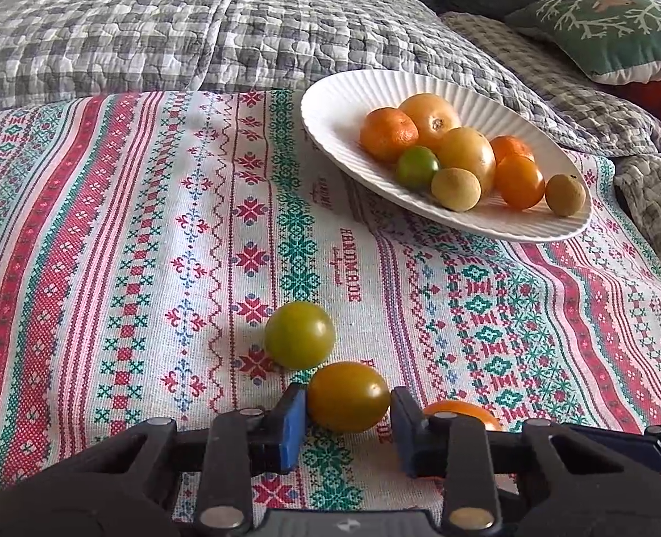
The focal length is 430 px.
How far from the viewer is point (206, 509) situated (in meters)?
0.061

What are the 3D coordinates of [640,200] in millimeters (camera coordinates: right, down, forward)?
(302, -73, 330)

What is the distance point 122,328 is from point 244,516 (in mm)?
128

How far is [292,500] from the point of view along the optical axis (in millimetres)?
136

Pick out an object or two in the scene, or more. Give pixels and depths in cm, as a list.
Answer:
- grey checked quilt (133, 33): 28.4 cm
- green cushion (622, 33): 39.4 cm
- patterned cloth (77, 249): 18.4 cm
- white ribbed plate (338, 107): 28.6 cm

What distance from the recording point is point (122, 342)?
15.9 centimetres

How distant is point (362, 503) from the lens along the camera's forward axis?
0.139 m

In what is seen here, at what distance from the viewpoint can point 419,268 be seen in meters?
0.212

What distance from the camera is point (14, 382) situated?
0.136m

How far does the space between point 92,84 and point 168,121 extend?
94 millimetres

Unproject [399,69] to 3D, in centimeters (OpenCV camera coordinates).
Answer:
(6.0, -17.8, 34.4)

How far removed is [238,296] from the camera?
195 mm

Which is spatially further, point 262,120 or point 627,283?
point 262,120

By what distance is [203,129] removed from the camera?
0.886 ft

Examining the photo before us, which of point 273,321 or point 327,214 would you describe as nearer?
point 273,321

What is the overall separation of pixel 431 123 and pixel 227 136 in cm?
13.7

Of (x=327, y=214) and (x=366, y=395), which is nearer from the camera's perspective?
(x=366, y=395)

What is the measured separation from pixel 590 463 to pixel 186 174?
23.1 centimetres
